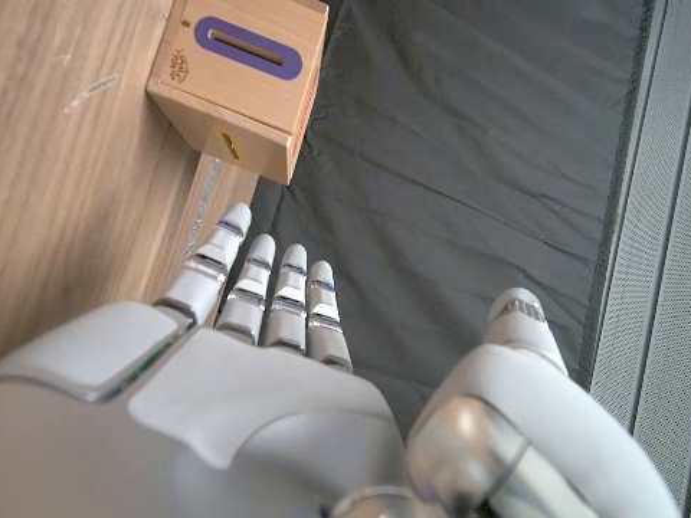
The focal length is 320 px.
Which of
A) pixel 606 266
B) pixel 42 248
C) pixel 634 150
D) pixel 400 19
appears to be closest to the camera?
pixel 42 248

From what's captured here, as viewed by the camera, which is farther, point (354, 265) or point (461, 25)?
point (461, 25)

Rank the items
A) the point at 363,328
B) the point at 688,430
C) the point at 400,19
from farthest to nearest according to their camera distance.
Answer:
the point at 688,430 > the point at 400,19 > the point at 363,328

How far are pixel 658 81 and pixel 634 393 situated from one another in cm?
140.3

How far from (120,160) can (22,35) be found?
77 mm

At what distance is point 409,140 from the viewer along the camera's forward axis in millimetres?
727

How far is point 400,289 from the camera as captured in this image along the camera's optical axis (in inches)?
27.10

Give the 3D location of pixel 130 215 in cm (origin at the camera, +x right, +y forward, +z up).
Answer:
(-14.3, 20.4, 2.7)

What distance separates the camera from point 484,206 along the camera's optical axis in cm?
76.2

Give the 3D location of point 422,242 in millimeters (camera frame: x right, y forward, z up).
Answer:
(165, 711, 32)

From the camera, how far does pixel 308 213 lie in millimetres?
649

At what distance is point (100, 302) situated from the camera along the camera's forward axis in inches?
7.73

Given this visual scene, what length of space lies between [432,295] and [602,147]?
599 millimetres

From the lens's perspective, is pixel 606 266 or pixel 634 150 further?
pixel 634 150

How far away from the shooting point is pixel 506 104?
2.645 ft

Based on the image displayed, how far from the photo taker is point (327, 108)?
2.241 ft

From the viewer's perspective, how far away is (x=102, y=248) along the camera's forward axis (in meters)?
0.185

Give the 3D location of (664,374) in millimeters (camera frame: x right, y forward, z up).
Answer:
(1277, 1362, -435)

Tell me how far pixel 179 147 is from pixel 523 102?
84.4 centimetres

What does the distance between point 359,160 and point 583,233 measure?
1.942ft

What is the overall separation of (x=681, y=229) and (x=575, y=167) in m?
1.075

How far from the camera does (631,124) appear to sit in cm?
90.3
